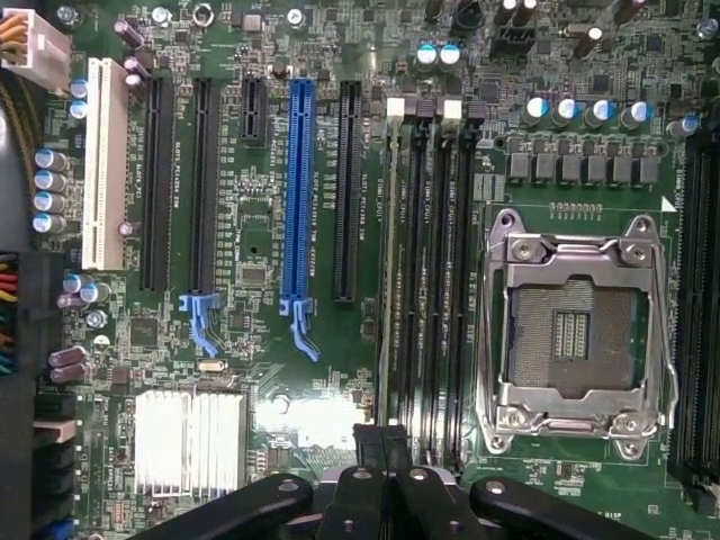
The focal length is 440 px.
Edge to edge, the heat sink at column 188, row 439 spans 45 mm.
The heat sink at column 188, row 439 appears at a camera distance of 184 mm.
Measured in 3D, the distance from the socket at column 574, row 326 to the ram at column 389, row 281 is 79 mm.
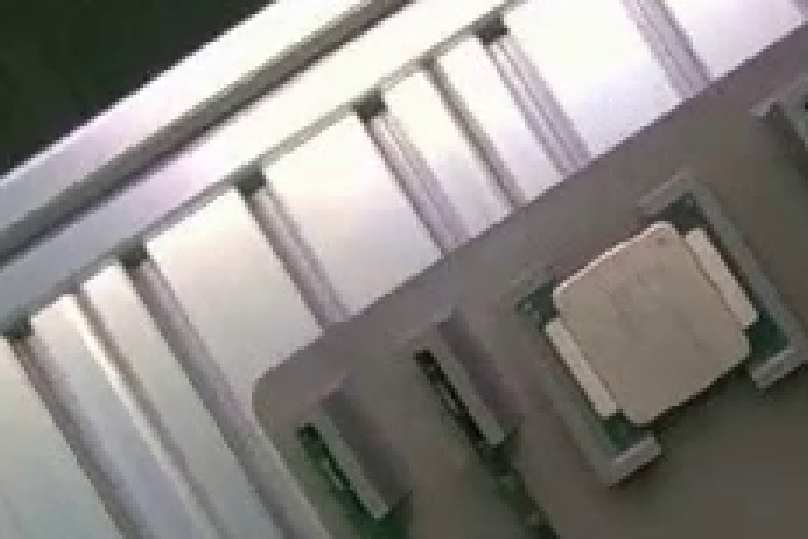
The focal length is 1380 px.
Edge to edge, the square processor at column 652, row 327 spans 48 mm.
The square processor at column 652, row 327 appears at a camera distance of 359 mm.
